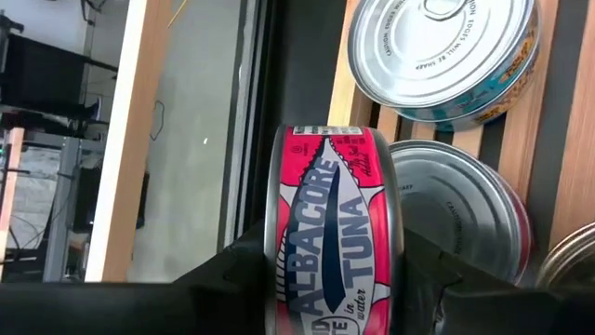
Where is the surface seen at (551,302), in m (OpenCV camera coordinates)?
(0.029, 0.015, 0.034)

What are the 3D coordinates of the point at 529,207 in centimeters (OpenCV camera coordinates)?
(12.5, 2.0, 16.2)

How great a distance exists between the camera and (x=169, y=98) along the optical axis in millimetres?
2372

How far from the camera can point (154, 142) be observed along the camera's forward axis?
8.131ft

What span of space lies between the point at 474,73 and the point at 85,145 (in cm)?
311.8

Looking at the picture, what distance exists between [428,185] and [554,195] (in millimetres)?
79

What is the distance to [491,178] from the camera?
4.73 inches

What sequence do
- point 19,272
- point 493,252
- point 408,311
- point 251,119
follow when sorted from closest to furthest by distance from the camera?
point 408,311, point 493,252, point 251,119, point 19,272

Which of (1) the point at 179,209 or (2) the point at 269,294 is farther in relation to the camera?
(1) the point at 179,209

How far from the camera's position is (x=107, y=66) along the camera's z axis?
2.91 metres

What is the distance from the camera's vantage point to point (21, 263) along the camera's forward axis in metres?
2.48

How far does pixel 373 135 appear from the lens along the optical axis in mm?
88

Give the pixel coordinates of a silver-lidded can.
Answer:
[462,209]

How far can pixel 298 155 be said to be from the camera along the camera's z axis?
83 mm

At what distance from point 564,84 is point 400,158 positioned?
102mm

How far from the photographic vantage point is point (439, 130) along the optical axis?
19.6 centimetres

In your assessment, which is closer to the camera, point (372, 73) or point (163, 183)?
point (372, 73)

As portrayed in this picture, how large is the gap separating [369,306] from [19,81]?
311.1 centimetres
